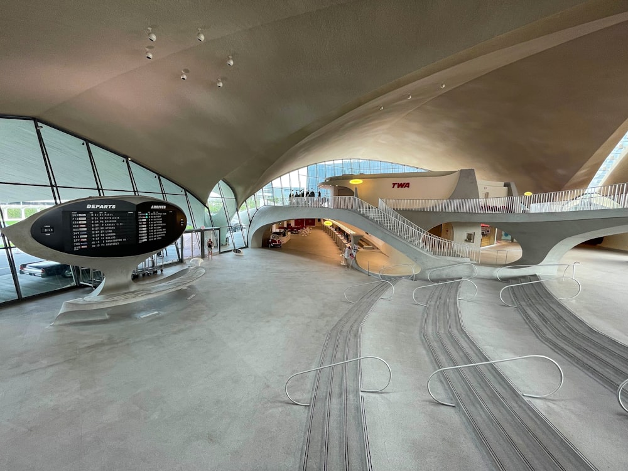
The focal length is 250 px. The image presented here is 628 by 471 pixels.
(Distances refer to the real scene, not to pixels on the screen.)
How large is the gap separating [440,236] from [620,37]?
12.2 m

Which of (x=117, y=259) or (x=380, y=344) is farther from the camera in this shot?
(x=117, y=259)

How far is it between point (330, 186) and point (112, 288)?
1643 centimetres

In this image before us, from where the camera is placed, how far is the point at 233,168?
50.1 feet

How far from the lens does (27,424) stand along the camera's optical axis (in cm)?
353

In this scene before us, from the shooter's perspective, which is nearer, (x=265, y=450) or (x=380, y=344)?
(x=265, y=450)

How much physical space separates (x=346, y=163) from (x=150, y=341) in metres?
44.6

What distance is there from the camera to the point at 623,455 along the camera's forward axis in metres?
2.90

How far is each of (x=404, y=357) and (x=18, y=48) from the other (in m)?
11.2

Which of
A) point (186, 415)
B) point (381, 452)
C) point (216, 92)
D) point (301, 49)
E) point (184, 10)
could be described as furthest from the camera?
point (216, 92)

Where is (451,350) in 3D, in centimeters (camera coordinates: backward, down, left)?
(-537, 249, -297)

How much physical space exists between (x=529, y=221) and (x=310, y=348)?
12.7 metres

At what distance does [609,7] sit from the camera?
7199 millimetres

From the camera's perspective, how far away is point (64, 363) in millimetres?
5008

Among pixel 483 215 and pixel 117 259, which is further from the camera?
pixel 483 215

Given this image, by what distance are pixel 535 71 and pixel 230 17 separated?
14.6 meters

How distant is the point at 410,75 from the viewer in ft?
31.9

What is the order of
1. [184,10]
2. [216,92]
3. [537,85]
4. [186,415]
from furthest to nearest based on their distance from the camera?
1. [537,85]
2. [216,92]
3. [184,10]
4. [186,415]

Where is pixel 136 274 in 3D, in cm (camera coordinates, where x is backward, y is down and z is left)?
(-1238, 195, 883)

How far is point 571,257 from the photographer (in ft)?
52.7

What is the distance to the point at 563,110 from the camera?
14.8 metres

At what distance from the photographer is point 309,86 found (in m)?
9.23

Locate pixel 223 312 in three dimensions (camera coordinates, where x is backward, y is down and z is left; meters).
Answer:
(-7.71, 2.38, 2.79)
